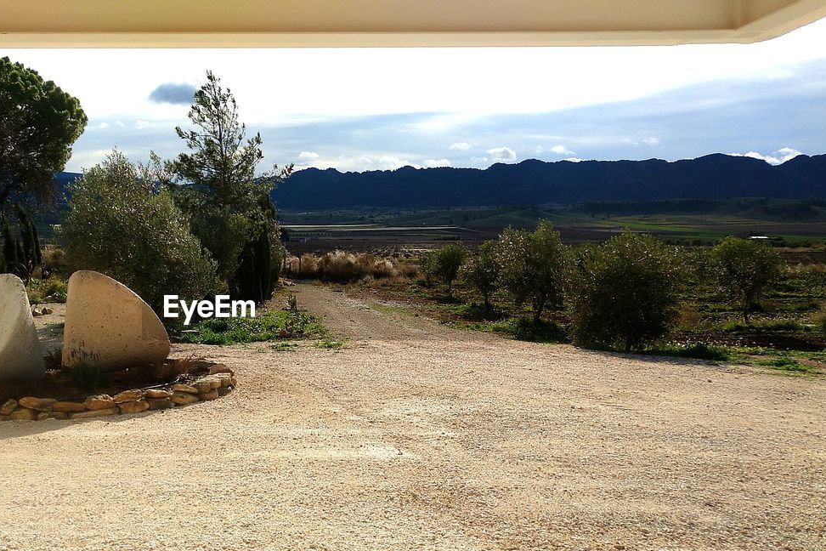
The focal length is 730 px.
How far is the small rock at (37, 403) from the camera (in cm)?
746.7
